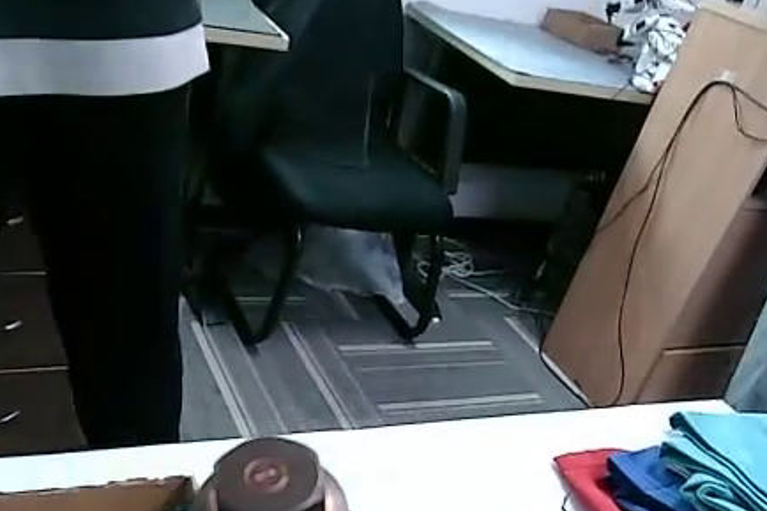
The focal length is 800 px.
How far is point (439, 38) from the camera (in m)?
2.064
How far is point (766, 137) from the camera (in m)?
1.494
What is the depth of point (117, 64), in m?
0.739
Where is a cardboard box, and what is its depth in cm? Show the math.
Pixel: (591, 32)
Edge pixels: (545, 17), (618, 41)
Size in the image = sqrt((618 - 545)^2 + (41 - 17)^2) = 77 px
True size: about 21.5 cm
Distance = focal length * true size / size in the image = 800 * 21.5 / 77 = 223.4 cm
